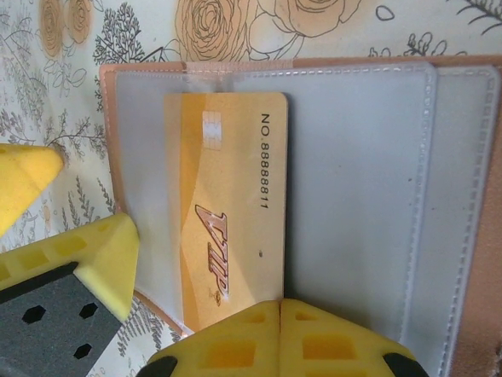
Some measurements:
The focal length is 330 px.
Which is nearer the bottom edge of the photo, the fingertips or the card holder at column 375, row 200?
the fingertips
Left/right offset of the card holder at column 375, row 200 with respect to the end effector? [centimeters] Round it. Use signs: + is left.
-2
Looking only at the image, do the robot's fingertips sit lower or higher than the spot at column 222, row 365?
higher
